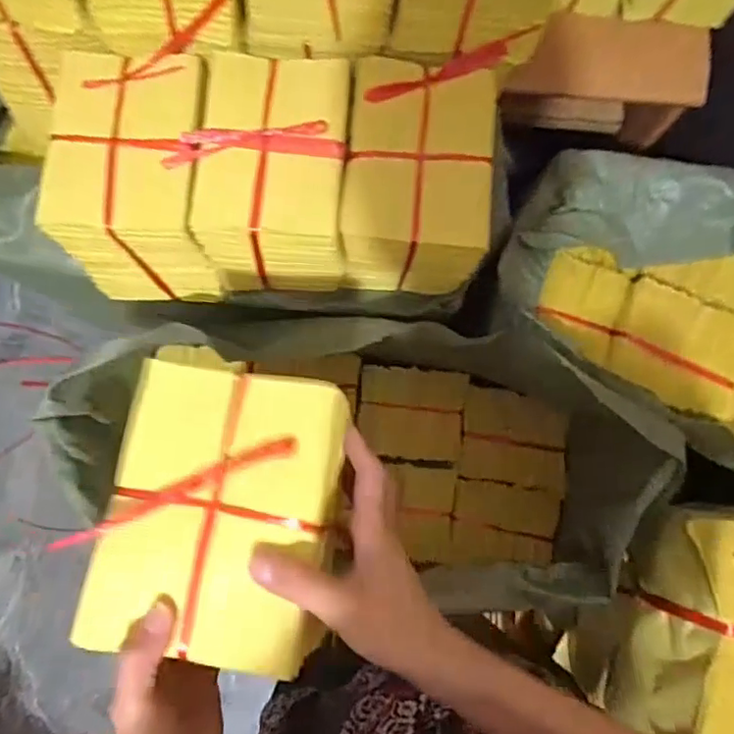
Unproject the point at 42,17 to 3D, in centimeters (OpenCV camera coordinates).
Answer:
(-26.2, -28.2, 46.5)

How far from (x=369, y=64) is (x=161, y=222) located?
8.81 inches

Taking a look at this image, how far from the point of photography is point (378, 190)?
0.49 m

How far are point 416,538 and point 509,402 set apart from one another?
0.682 feet

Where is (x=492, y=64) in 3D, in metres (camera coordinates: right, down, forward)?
(0.108, -0.261, 0.496)

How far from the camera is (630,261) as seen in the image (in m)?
0.62

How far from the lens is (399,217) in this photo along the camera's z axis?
52.6 cm

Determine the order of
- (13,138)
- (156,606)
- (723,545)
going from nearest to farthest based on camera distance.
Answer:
(156,606) → (723,545) → (13,138)

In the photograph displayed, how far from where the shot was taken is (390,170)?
1.607ft

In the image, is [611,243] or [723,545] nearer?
[723,545]

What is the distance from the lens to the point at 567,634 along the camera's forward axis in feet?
2.53

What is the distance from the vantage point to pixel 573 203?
0.59 m

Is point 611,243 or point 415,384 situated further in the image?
point 415,384

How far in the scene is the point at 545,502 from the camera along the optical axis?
0.74 meters

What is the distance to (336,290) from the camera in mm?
594

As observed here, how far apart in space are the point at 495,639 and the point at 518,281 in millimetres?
521

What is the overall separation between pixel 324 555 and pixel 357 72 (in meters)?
0.40

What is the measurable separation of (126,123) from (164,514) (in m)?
0.33

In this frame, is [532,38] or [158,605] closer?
[158,605]

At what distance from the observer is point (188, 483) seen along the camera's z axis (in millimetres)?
323

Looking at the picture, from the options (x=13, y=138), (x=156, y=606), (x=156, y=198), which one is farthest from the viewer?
(x=13, y=138)

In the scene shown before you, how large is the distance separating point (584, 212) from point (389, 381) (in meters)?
0.31

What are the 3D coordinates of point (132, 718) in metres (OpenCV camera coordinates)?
(-0.119, 0.179, 0.294)
